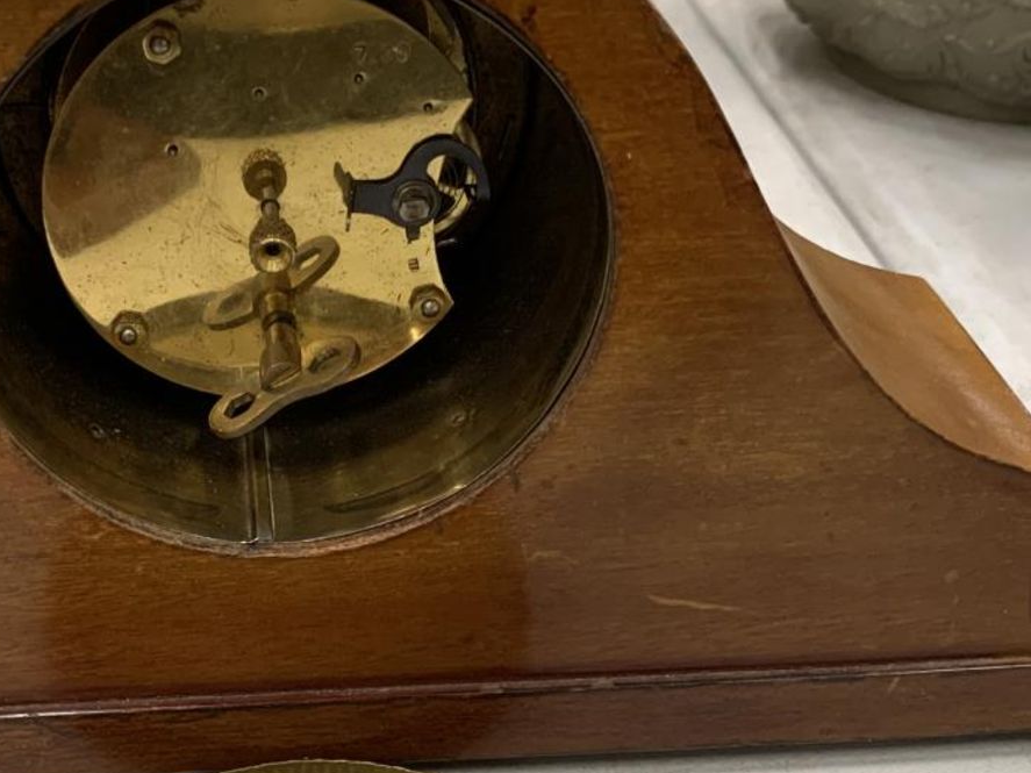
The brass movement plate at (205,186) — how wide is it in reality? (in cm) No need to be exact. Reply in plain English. About 7 cm.
